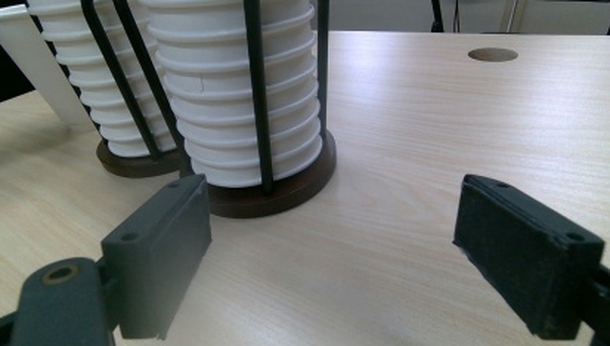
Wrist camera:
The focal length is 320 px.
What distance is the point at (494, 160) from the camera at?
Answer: That's 0.205 m.
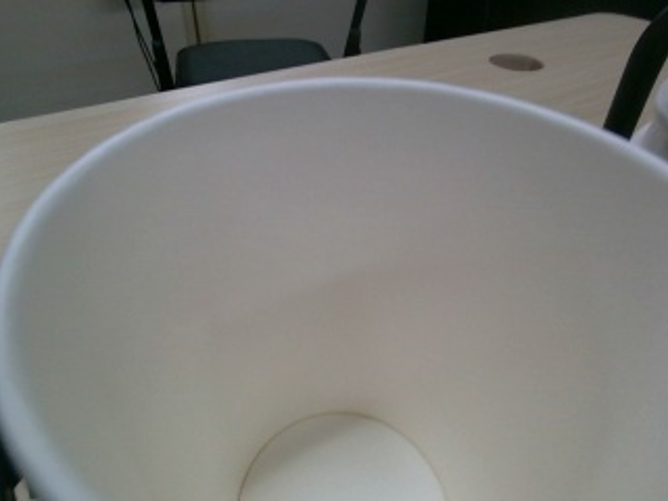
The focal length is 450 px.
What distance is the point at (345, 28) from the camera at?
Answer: That's 1.617 m.
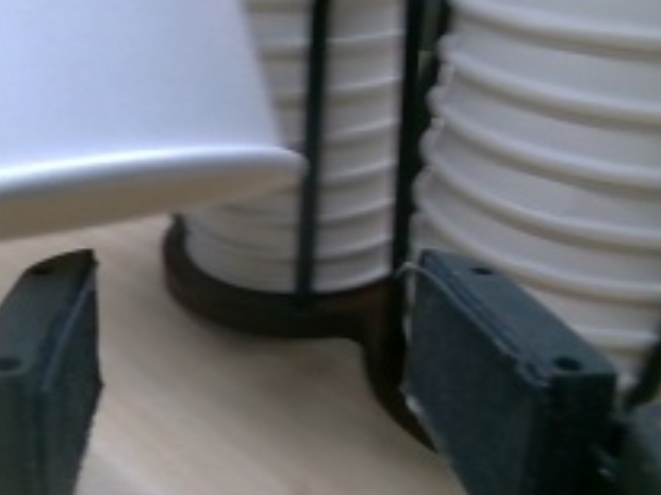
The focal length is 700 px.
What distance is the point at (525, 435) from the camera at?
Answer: That's 0.084 m.
